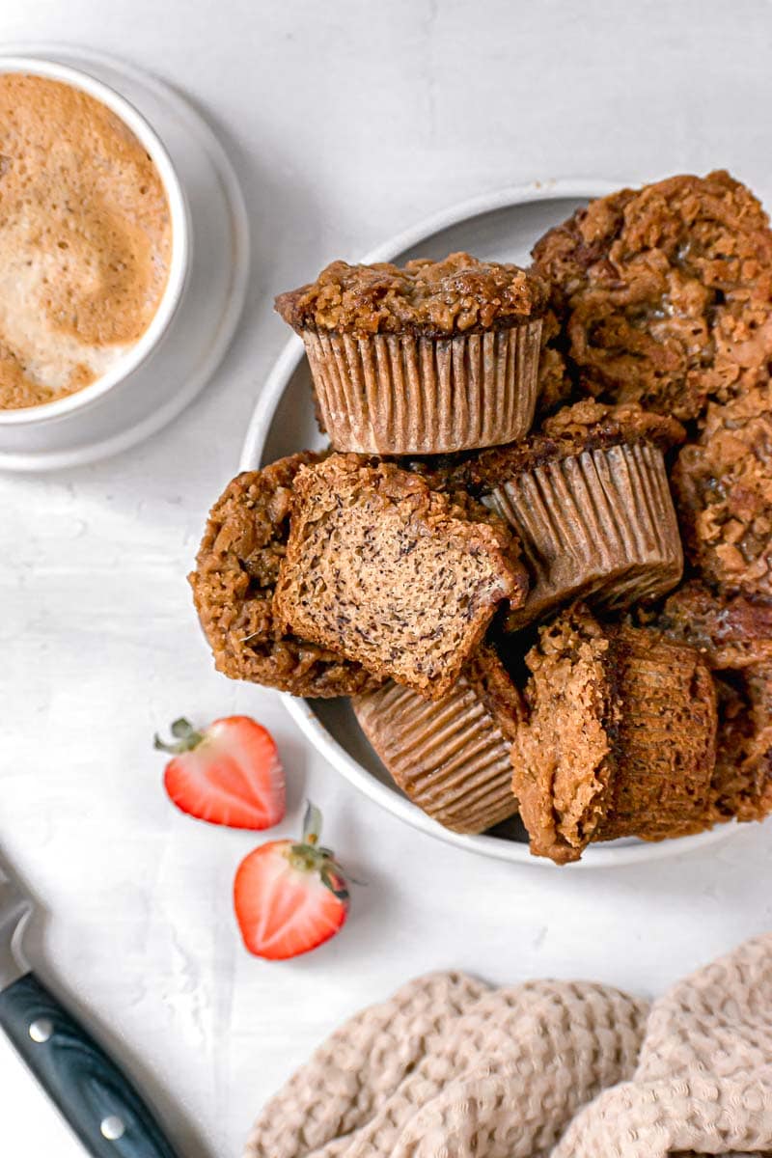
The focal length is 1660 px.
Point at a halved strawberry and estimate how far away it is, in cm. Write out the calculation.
Location: (289, 896)
Opposite edges: (266, 957), (320, 813)
Span in the image = √((320 − 266)² + (957 − 813)²) = 154 px
Actual span ≈ 5.3 cm
Distance = focal length × actual span / span in the image = 1660 × 5.3 / 154 = 57.1 cm
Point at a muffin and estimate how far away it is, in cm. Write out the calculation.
Location: (422, 353)
Opposite edges: (306, 348), (537, 358)
Span in the image = √((537 − 306)² + (358 − 348)²) = 231 px
Actual span ≈ 6.3 cm
Distance = focal length × actual span / span in the image = 1660 × 6.3 / 231 = 45.3 cm
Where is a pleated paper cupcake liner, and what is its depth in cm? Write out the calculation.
Location: (426, 388)
Opposite edges: (317, 393), (535, 386)
Span in the image = √((535 − 317)² + (393 − 386)²) = 218 px
Actual span ≈ 5.9 cm
Distance = focal length × actual span / span in the image = 1660 × 5.9 / 218 = 44.9 cm
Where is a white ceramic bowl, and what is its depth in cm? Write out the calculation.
Location: (300, 430)
Opposite edges: (425, 222), (439, 839)
Span in the image = √((439 − 425)² + (839 − 222)²) = 617 px
Actual span ≈ 19.2 cm
Distance = focal length × actual span / span in the image = 1660 × 19.2 / 617 = 51.7 cm
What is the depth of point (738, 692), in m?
0.485
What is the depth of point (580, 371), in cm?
48.3
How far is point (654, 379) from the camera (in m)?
0.477
